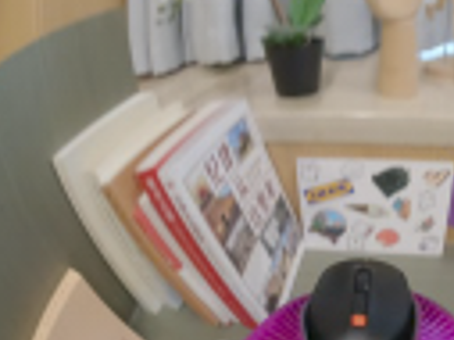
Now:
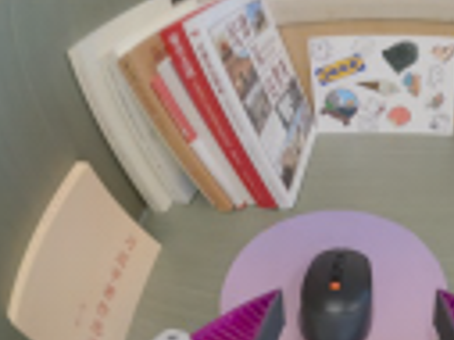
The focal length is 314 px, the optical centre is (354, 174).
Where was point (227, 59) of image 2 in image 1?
[205, 206]
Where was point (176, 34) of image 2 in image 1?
[152, 179]
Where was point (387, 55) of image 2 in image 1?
[377, 180]
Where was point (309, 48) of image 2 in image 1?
[297, 168]
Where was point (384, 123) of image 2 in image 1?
[372, 243]
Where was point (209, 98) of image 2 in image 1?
[190, 241]
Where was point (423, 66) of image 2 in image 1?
[414, 191]
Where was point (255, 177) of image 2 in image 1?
[239, 307]
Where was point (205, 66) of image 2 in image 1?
[183, 215]
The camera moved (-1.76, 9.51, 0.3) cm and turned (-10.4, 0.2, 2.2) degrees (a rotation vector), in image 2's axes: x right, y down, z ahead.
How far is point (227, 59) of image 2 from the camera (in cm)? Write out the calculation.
In image 1: (205, 206)
Lens distortion: too large to triangulate
Depth by eye ≈ 27.1 cm
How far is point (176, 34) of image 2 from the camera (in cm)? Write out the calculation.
In image 1: (152, 179)
Lens distortion: too large to triangulate
Depth by eye ≈ 22.7 cm
